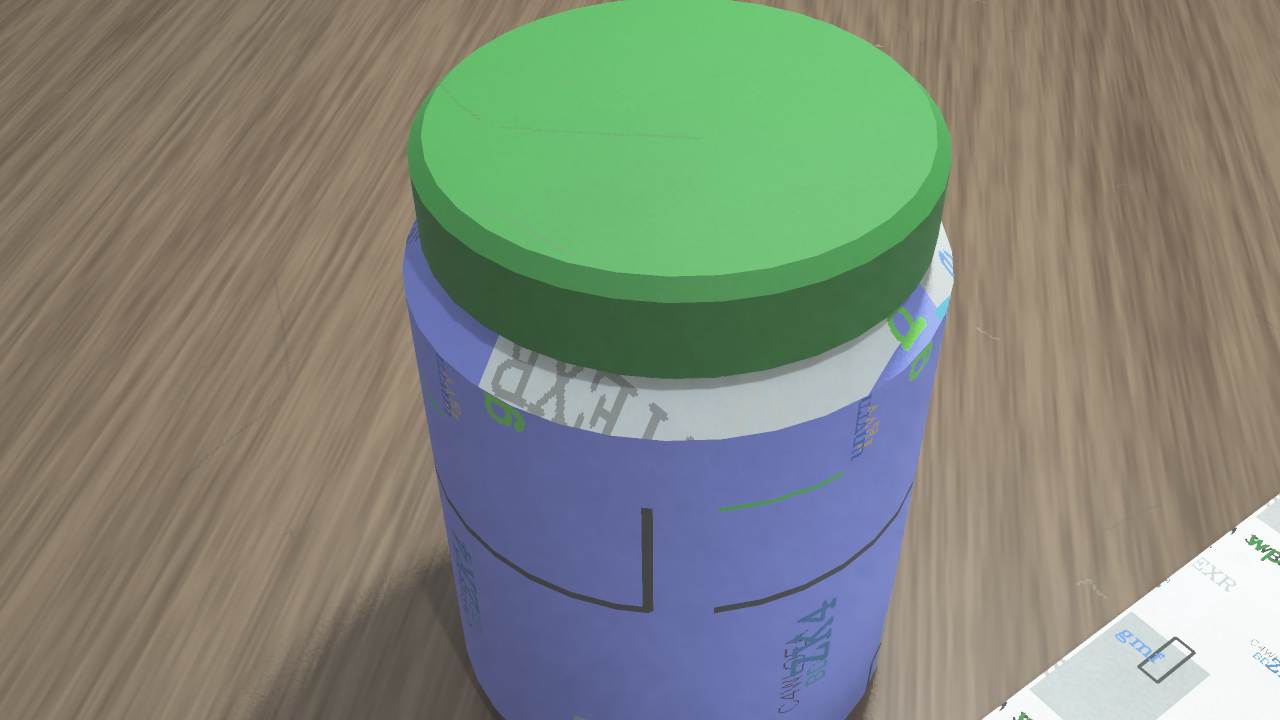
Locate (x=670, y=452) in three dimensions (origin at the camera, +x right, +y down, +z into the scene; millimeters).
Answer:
(4, 11, 148)

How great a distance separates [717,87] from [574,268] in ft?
0.133

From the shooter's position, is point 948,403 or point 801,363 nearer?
point 801,363

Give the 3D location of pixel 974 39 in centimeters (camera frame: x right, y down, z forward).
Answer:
(10.0, -9.6, 38.4)

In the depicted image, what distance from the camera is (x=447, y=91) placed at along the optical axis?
6.49 inches

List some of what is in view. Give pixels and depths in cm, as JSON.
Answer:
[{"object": "jar", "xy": [677, 354], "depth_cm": 14.1}]

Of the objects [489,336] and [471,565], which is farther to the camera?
[471,565]

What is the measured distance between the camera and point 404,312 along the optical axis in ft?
0.963

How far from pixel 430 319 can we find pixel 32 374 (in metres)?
0.160

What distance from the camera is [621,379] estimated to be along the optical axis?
0.147 meters

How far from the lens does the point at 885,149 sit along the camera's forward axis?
15.4cm

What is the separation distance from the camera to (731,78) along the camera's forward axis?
0.167 meters

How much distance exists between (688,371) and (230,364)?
0.549 ft

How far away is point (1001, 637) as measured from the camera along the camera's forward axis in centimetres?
22.6

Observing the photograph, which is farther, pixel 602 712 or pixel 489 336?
pixel 602 712

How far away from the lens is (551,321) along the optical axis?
0.468 ft

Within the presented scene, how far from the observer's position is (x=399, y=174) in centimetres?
33.5

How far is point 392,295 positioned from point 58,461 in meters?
0.080
